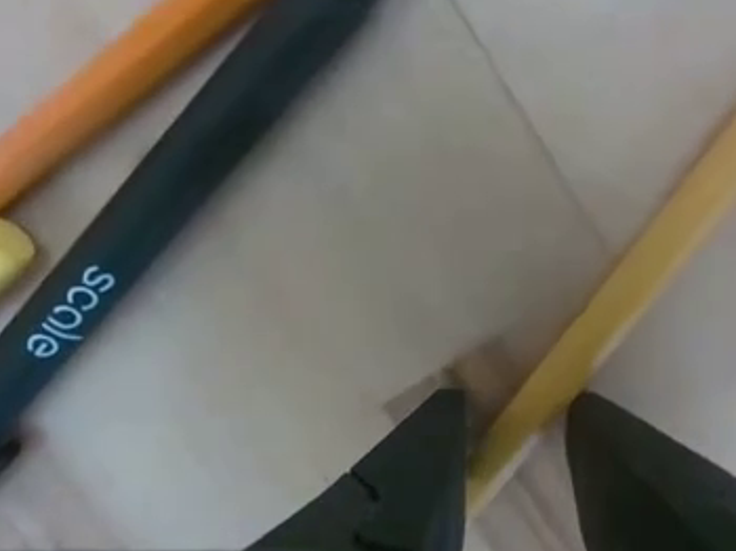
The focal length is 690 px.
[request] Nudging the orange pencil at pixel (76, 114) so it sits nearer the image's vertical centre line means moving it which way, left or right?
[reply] Right.
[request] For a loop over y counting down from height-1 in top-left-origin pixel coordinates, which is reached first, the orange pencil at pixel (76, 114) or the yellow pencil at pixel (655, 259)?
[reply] The yellow pencil.
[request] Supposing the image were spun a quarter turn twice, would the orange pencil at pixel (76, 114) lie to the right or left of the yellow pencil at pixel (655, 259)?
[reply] Right.
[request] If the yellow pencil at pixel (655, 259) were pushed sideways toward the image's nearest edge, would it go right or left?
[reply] Right.
